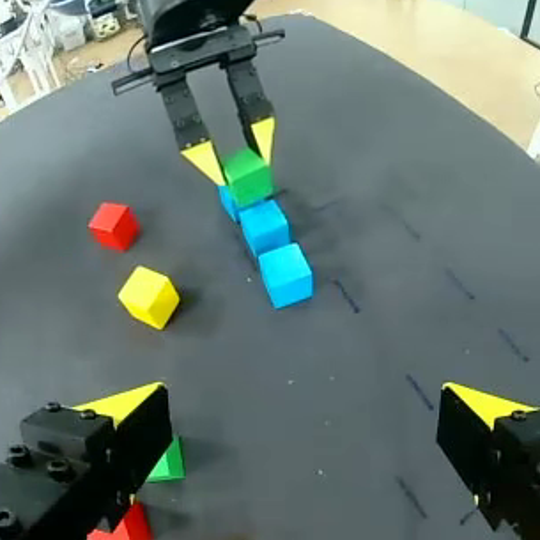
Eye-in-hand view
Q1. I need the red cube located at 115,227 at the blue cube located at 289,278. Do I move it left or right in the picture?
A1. Right

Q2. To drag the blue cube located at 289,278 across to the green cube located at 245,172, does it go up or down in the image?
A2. Up

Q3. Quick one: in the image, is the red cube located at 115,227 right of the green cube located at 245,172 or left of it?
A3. Left

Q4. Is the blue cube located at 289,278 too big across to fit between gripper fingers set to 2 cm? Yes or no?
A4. Yes

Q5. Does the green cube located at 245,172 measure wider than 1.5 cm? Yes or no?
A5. Yes

